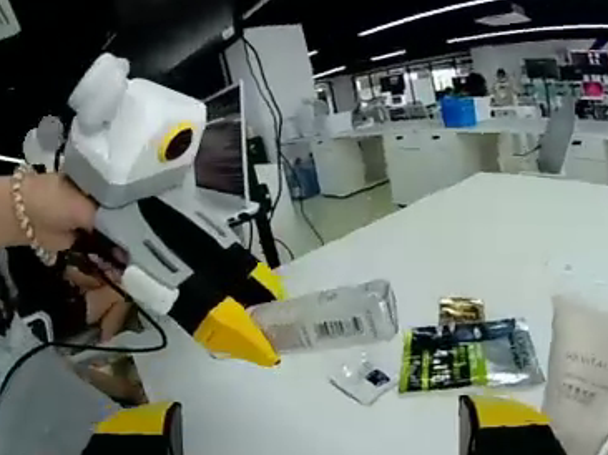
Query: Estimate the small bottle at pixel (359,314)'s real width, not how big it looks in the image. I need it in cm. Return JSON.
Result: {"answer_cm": 3.0}
